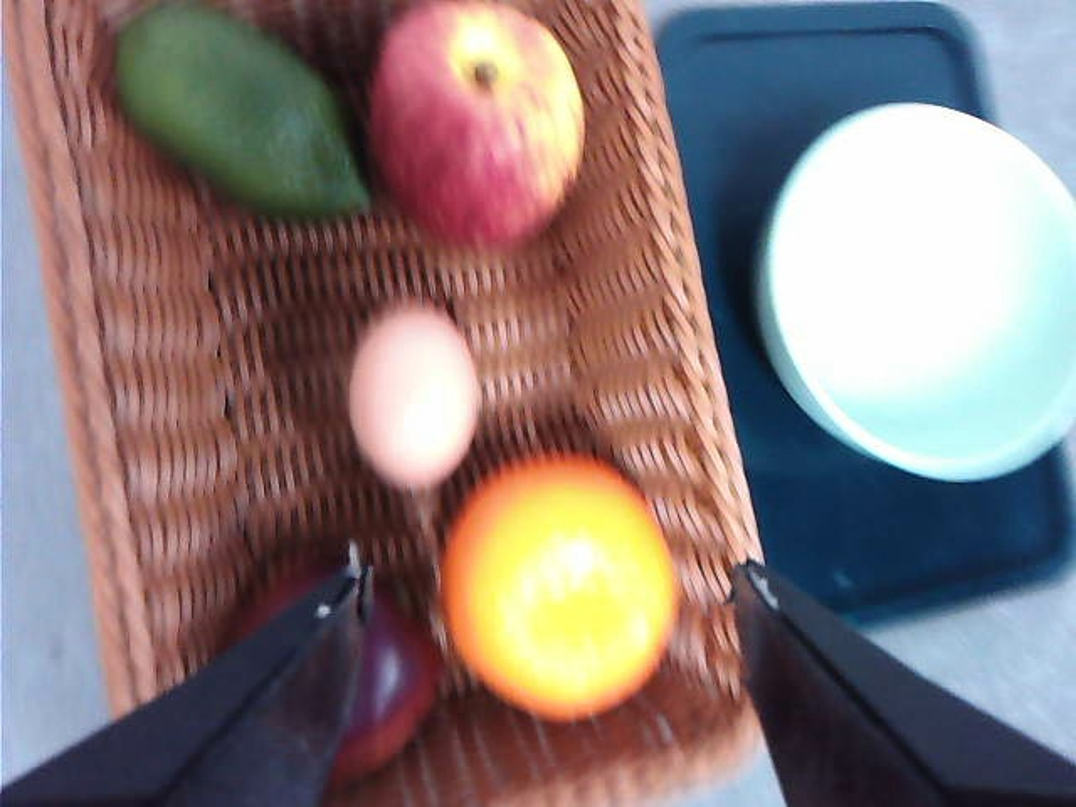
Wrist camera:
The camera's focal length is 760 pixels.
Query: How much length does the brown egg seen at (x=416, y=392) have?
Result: Roughly 6.2 cm.
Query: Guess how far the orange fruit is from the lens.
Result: 23.1 cm from the camera.
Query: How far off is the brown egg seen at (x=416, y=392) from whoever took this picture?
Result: 24.9 cm or so.
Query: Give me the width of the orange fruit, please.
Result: Approximately 7.4 cm.
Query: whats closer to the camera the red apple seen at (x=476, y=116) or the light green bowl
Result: That would be the red apple.
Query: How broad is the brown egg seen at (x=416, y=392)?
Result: Roughly 4.3 cm.
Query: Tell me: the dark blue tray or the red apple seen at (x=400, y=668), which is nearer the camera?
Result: The red apple is nearer the lens.
